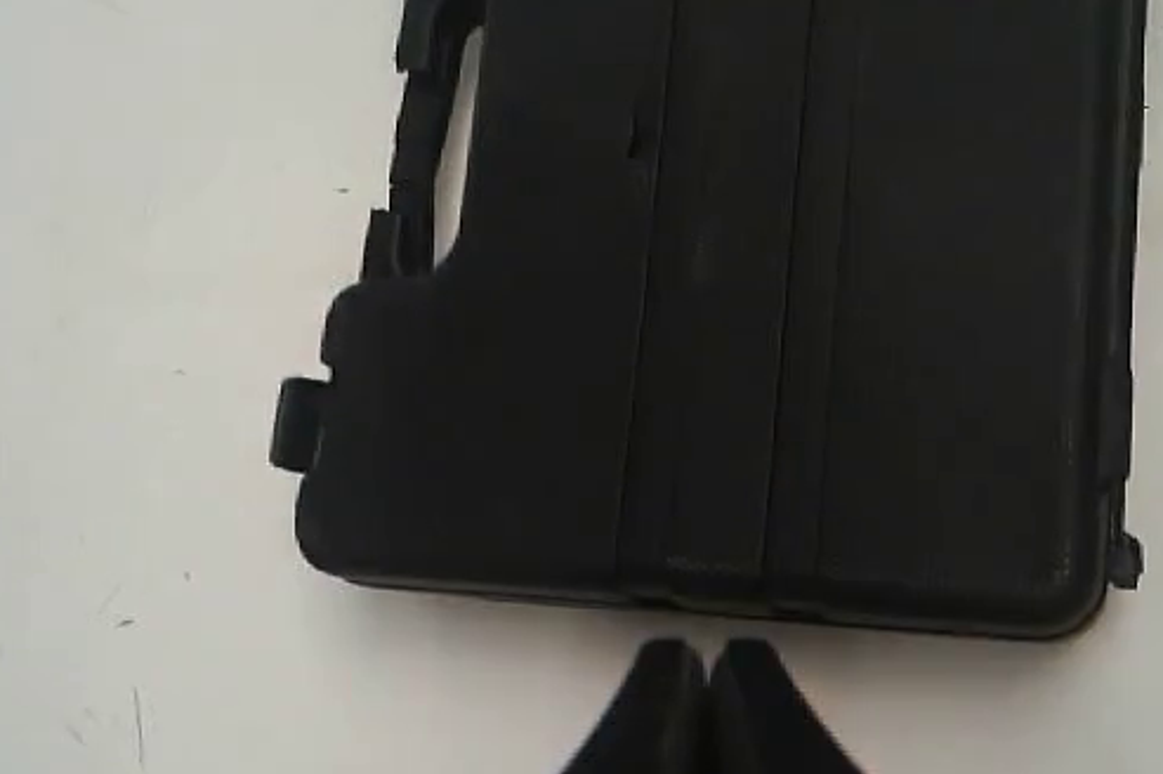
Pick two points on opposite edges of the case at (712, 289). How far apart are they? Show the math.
Physical span ~ 20.3 cm
Endpoints: (359, 285), (1130, 294)
Span in pixels = sqrt((1130 - 359)**2 + (294 - 285)**2) = 771 px
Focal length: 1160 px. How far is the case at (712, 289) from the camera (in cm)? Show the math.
Depth = focal length * physical span / span in pixels = 1160 * 20.3 / 771 = 30.5 cm
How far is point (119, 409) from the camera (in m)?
0.426
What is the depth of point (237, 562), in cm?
39.7
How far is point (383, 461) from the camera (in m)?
0.315
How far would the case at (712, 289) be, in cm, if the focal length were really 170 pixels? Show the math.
Depth = focal length * physical span / span in pixels = 170 * 20.3 / 771 = 4.5 cm
